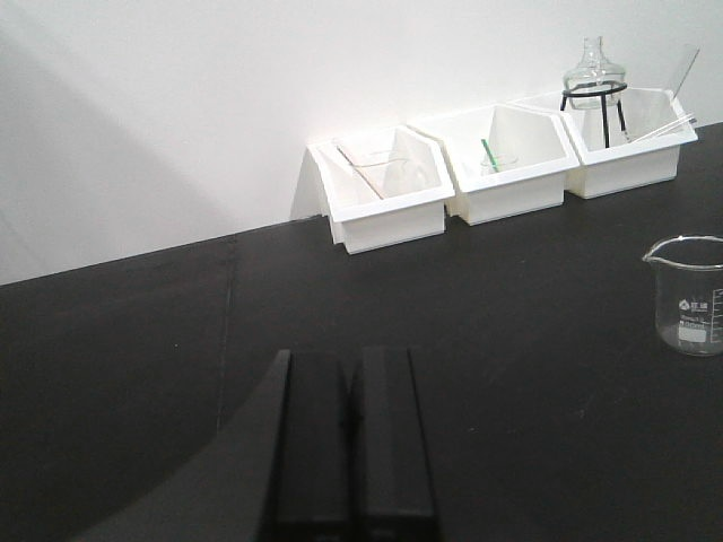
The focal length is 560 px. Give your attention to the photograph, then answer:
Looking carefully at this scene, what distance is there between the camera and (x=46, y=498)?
15.02 inches

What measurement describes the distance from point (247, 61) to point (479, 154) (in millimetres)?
379

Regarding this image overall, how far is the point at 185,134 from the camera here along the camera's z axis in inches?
31.92

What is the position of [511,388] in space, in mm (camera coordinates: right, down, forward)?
(115, 102, 399)

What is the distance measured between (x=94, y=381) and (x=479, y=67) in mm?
678

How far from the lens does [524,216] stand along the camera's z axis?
70.9 cm

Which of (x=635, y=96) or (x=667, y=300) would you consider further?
(x=635, y=96)

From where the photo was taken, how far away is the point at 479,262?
23.83 inches

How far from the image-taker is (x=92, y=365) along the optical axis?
0.547m

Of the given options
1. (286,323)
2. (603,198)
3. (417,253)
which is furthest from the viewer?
(603,198)

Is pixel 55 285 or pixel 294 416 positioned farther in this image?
pixel 55 285

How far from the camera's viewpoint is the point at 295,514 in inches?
2.94

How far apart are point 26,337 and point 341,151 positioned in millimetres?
464

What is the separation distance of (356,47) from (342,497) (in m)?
0.803

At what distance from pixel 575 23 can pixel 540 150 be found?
26.8 cm

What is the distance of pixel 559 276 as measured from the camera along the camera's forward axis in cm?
54.4

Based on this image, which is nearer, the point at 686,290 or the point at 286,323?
the point at 686,290

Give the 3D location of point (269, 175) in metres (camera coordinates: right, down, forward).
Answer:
(-0.123, -0.107, 0.851)

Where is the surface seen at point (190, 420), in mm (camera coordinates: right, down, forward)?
(-123, 135, 434)

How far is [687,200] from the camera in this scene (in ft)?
2.167

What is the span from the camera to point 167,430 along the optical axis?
1.404 feet

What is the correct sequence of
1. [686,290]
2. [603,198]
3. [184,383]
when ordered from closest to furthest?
1. [686,290]
2. [184,383]
3. [603,198]

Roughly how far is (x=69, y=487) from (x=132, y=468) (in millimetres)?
43
